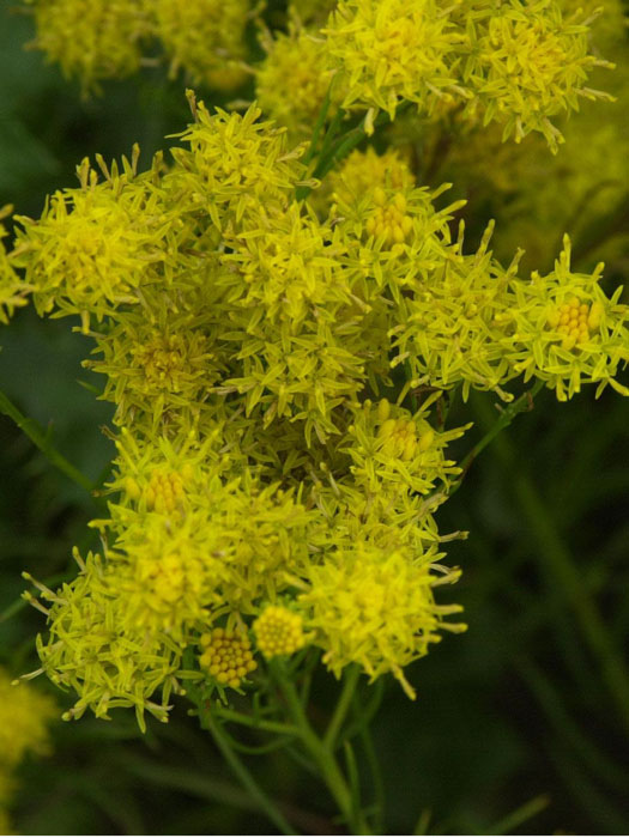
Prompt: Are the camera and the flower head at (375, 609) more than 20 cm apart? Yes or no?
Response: no

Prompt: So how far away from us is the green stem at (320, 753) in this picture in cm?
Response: roughly 15.8 cm

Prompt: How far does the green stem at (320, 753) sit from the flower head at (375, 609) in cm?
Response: roughly 3.6 cm

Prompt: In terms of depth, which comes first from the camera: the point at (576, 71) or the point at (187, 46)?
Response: the point at (576, 71)

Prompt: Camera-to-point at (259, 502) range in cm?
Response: roughly 13.3 cm

